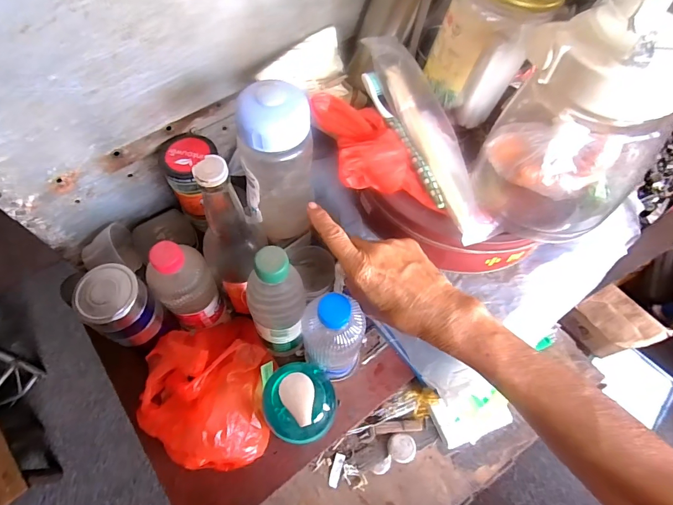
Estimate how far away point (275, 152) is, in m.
0.370
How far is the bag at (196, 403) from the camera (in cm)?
47.4
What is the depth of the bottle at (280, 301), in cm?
42.7
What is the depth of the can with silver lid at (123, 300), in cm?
42.6
